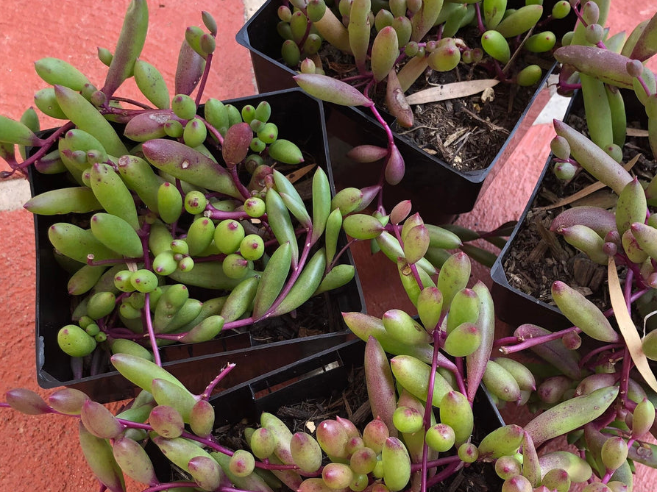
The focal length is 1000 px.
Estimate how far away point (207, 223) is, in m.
0.288
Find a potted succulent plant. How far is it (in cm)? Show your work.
Location: (173, 220)
Opposite edges: (37, 70), (314, 351)
Size in the image = sqrt((314 - 37)**2 + (351 - 70)**2) = 395 px
Physical size ~ 11.9 cm
Distance = focal length * physical size / size in the image = 1000 * 11.9 / 395 = 30.1 cm
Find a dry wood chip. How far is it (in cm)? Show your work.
Location: (450, 91)
Opposite edges: (407, 99), (499, 82)
Size in the image = sqrt((499 - 407)**2 + (99 - 82)**2) = 94 px
Physical size ~ 3.3 cm
Distance = focal length * physical size / size in the image = 1000 * 3.3 / 94 = 35.1 cm
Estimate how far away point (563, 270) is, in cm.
32.6
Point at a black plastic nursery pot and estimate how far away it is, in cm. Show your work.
Location: (363, 127)
Opposite edges: (239, 41), (510, 152)
Size in the image = sqrt((510 - 239)**2 + (152 - 41)**2) = 293 px
Physical size ~ 10.3 cm
Distance = focal length * physical size / size in the image = 1000 * 10.3 / 293 = 35.2 cm
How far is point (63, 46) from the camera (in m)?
0.428
